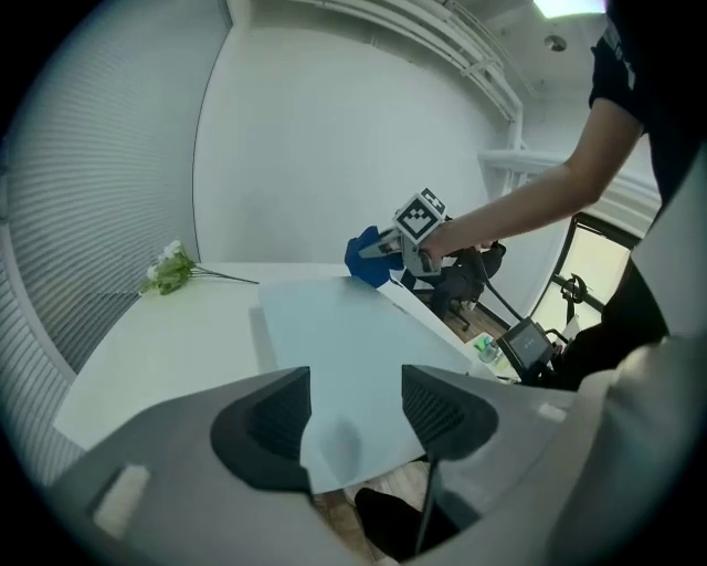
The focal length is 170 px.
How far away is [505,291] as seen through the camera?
1839 mm

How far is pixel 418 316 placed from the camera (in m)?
0.42

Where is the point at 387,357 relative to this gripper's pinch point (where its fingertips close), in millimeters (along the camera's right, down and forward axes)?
(36, 48, 105)

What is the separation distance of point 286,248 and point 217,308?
3.789 ft

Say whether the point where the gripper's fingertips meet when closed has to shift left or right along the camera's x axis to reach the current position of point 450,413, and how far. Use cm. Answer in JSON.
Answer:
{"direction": "right", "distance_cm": 3.1}

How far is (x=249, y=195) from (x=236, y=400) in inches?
57.46

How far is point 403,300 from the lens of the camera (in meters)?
0.49

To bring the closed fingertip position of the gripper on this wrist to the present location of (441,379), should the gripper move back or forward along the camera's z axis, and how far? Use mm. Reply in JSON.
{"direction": "back", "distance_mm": 46}

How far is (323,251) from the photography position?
1.51m

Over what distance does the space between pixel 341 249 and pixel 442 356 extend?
56.68 inches

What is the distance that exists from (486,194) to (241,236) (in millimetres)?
3051

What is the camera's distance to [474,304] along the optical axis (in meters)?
2.05

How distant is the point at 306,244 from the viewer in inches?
55.91

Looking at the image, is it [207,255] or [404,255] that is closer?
[404,255]

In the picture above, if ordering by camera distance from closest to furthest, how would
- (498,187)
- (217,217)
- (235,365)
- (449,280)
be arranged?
(235,365), (217,217), (449,280), (498,187)

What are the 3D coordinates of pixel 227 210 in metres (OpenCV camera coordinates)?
(-0.971, -0.557, 1.020)

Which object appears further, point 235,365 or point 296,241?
point 296,241

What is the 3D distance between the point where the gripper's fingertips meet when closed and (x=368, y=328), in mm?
152

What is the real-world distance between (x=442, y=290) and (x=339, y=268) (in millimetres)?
1014

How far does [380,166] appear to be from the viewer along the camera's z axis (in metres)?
1.30

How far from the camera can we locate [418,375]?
0.258 ft

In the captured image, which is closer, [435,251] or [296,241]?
[435,251]

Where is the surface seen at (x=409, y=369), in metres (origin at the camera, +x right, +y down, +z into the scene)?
(0.031, 0.050, 0.087)

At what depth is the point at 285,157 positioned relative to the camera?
103.2 cm

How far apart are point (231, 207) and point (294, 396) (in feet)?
4.81

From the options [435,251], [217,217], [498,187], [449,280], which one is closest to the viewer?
[435,251]

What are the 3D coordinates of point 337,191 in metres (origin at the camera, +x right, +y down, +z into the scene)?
(-0.148, -0.781, 1.300)
